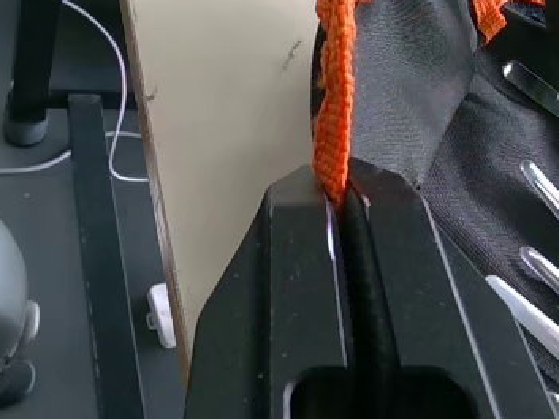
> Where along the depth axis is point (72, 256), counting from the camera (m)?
0.835 m.
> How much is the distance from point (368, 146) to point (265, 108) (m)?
0.034 m.
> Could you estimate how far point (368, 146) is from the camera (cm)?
12.7 cm.
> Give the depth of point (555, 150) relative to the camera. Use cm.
17.3 cm.
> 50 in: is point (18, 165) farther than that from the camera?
No.
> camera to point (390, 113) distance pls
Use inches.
5.2 in.
